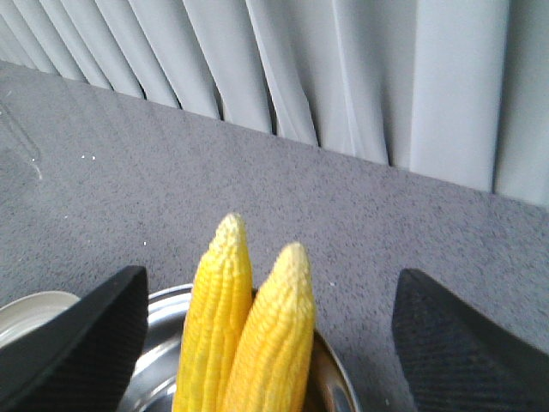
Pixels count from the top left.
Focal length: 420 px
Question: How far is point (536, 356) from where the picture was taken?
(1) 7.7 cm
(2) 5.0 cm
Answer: 1

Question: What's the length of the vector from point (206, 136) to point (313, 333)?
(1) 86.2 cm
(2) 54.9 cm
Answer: 2

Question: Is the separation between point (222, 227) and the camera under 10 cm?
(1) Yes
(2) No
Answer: 2

